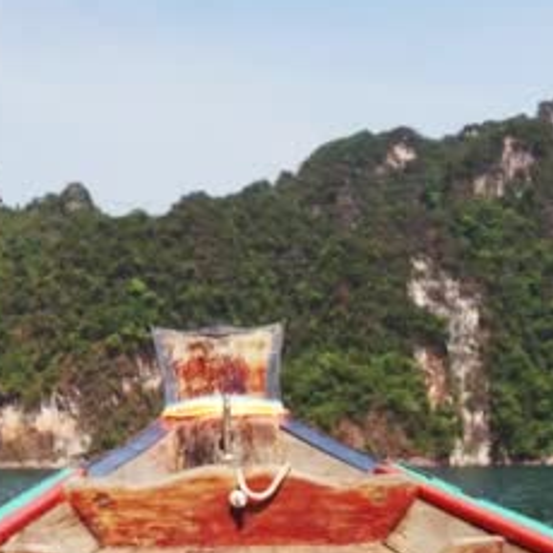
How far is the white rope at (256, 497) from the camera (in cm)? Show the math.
Opposite edges: (228, 505), (290, 465)
Real size ≈ 37.3 cm
Size in the image = √((290 − 228)² + (505 − 465)²) = 74 px
Focal length ≈ 1250 px
Distance = focal length × real size / size in the image = 1250 × 37.3 / 74 = 630.1 cm
